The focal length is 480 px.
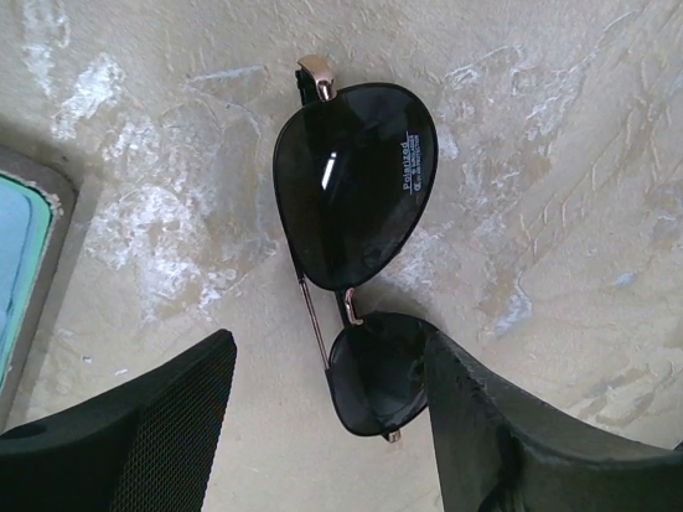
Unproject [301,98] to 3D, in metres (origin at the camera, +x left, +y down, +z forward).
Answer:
(0.012, -0.048, 0.149)

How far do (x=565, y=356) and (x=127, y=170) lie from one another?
19.1 cm

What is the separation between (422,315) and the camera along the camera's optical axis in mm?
193

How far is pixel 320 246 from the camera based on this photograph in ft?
0.487

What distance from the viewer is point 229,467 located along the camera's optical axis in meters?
0.224

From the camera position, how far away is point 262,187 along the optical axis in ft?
0.534

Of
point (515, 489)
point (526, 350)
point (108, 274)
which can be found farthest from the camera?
point (526, 350)

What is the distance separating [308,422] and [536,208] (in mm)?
132

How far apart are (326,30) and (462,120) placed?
0.052 meters

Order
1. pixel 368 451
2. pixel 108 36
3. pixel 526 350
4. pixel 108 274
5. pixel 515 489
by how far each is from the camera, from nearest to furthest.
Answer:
pixel 515 489 < pixel 108 36 < pixel 108 274 < pixel 526 350 < pixel 368 451

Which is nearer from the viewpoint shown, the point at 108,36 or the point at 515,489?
the point at 515,489

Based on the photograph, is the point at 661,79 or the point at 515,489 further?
the point at 661,79

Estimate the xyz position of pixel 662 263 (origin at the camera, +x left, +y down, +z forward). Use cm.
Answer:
(-13.1, 0.3, 19.1)

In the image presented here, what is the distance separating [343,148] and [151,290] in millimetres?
91

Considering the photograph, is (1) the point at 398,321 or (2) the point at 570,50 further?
(1) the point at 398,321

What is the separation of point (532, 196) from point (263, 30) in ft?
0.350

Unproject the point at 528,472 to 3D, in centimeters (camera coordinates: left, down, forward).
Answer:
(-2.6, 3.1, 6.6)

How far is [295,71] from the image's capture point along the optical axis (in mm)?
147

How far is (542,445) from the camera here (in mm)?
67

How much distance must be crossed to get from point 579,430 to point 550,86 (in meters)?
0.118

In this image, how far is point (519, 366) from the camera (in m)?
0.211

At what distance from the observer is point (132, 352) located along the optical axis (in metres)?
0.189

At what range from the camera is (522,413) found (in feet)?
0.279
